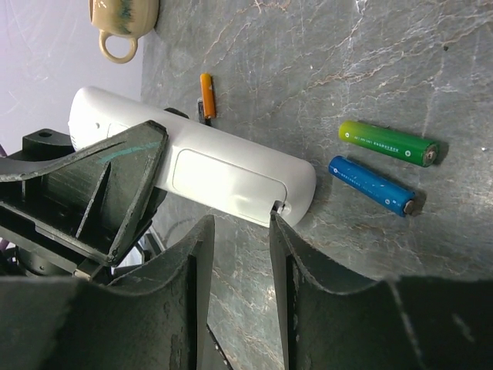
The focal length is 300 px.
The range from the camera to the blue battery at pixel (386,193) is 12.3 cm.
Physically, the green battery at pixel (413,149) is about 4.3 cm in length.
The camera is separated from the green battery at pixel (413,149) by 11.2 cm.
